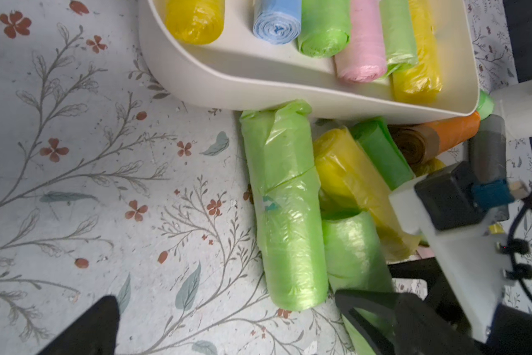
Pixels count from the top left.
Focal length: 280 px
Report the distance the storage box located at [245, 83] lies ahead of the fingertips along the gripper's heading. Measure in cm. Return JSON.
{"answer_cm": 10.3}
